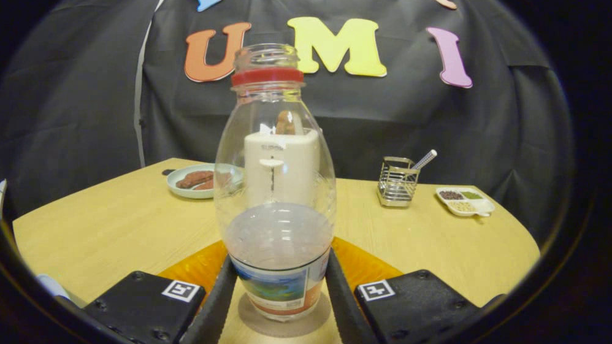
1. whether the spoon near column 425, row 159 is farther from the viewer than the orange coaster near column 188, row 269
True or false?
true
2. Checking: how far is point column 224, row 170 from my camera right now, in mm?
87 mm
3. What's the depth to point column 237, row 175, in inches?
3.3 in
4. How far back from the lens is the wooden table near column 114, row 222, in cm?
24.2 cm
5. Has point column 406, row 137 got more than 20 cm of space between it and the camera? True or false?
true
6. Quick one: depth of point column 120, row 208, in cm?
28.8 cm
